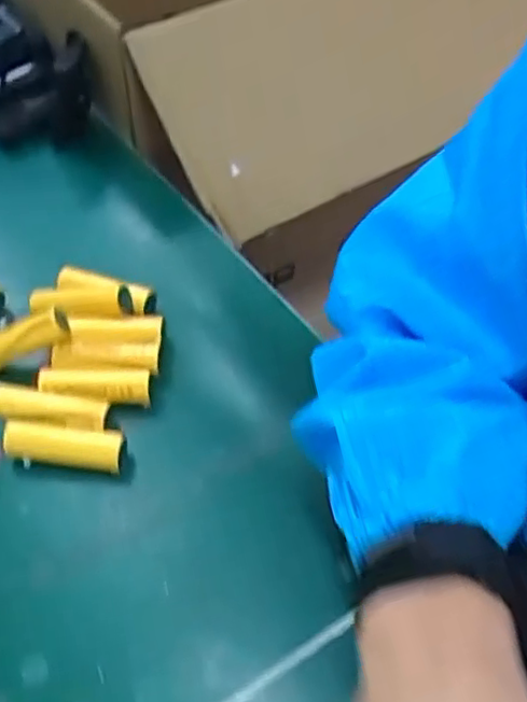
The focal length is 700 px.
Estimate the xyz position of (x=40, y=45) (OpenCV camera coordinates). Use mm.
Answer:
(-213, -291, 662)

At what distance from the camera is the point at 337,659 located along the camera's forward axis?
35.1 centimetres

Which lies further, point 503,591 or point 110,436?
point 110,436

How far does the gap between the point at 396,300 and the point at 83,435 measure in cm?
20.5

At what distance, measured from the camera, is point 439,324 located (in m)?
0.324

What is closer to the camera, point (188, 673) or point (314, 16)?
point (188, 673)

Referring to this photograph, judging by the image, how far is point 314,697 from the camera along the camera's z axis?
0.343 metres

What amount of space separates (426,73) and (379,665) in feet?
2.201

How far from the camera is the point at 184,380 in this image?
46.4cm

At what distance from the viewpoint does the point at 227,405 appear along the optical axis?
1.492 ft

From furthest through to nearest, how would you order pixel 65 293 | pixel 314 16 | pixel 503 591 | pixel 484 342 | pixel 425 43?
pixel 425 43, pixel 314 16, pixel 65 293, pixel 484 342, pixel 503 591

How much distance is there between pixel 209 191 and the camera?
2.492 feet

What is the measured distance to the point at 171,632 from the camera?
366 millimetres

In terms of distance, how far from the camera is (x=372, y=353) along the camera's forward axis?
332 millimetres

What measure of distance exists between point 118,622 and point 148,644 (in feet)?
0.067

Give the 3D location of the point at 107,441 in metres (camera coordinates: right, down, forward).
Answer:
(-0.093, 0.054, 0.411)

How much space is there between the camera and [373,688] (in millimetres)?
237

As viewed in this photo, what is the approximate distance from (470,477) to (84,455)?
0.229 m

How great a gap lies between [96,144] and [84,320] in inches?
9.93

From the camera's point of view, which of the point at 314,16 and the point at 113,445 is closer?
the point at 113,445

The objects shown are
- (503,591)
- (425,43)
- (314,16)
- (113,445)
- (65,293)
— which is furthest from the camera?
(425,43)

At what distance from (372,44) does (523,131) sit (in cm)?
48.1

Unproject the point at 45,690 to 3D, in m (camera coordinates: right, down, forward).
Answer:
(-0.110, 0.173, 0.345)
